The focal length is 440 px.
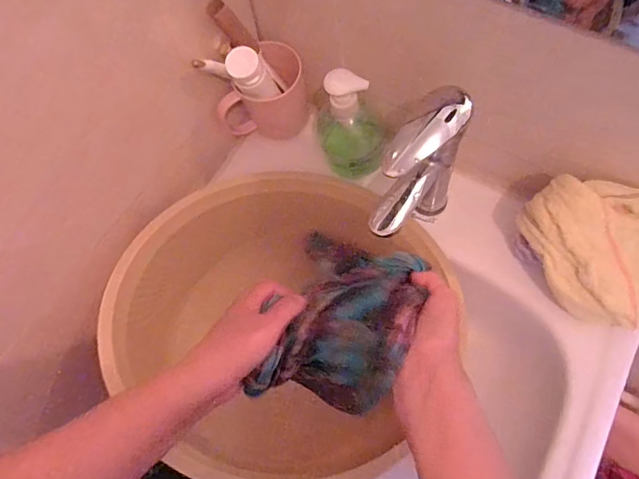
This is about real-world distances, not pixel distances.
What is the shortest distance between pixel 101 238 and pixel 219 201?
136 mm

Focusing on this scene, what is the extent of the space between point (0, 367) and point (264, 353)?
0.29 meters

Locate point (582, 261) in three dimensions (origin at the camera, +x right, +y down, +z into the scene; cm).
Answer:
(27.1, 2.3, 43.8)

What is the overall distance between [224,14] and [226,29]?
0.050 ft

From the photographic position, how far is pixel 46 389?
51.8 centimetres

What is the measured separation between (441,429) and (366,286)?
0.424 ft

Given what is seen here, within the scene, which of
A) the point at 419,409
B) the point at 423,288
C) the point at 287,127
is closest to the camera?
the point at 419,409

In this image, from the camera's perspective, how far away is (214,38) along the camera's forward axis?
51.3 centimetres

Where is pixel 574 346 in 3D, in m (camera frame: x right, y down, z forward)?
(0.293, 0.123, 0.488)

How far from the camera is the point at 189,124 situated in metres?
0.55

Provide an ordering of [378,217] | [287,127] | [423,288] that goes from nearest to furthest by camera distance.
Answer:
[423,288] < [378,217] < [287,127]

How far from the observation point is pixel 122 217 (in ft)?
1.73

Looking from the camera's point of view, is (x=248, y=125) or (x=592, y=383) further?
(x=248, y=125)

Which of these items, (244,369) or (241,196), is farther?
(241,196)

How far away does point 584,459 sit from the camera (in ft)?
1.48

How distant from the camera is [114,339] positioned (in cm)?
43.9

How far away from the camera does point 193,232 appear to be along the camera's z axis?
56.4cm

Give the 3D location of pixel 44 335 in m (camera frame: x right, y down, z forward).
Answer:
(-0.289, 0.101, 0.495)

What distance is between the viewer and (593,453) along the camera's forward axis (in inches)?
17.75

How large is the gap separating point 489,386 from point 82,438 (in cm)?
52.7

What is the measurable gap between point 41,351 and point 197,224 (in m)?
0.21

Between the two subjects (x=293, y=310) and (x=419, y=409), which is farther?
(x=293, y=310)

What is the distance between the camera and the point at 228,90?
564 mm
